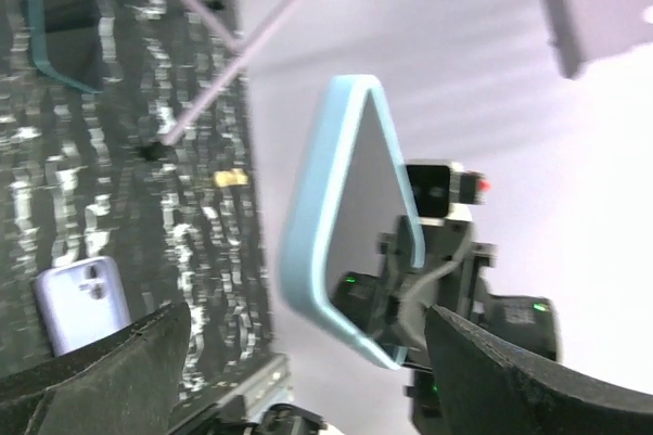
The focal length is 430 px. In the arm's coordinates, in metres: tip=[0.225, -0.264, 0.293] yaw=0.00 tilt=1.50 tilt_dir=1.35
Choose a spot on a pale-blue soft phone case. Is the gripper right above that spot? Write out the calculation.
Pale-blue soft phone case: at (79, 319)
Where the gripper would land: left of the picture
Offset right in the picture: about 0.151 m
Offset up in the picture: about 0.074 m
Picture right, in the arm's axes = (cos(yaw), sin(yaw)) = (cos(0.00), sin(0.00)) = (1.000, 0.000)
Picture up, in the arm's axes = (-sin(yaw), cos(yaw)) = (0.000, 1.000)
Move = offset right * picture right + offset up * picture up = 0.151 * (1.000, 0.000) + 0.074 * (0.000, 1.000) = (0.151, 0.074) m
Target = tip + move = (0.225, -0.264) + (0.151, 0.074) = (0.376, -0.190) m
Length of the move = sqrt(0.151^2 + 0.074^2) = 0.168 m
Lined up (within 0.02 m)? 0.168 >= 0.02, so no
